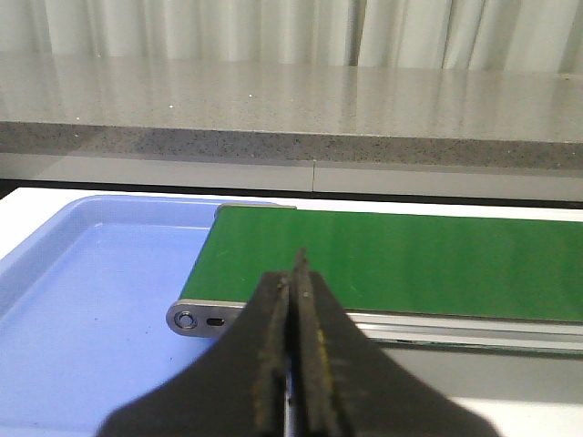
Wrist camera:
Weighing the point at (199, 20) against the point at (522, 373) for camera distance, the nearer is the point at (522, 373).
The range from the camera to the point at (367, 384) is 0.068 meters.
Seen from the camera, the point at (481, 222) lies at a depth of 0.423 meters.
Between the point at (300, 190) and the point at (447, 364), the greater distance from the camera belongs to the point at (300, 190).
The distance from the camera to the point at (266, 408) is 0.064 meters.
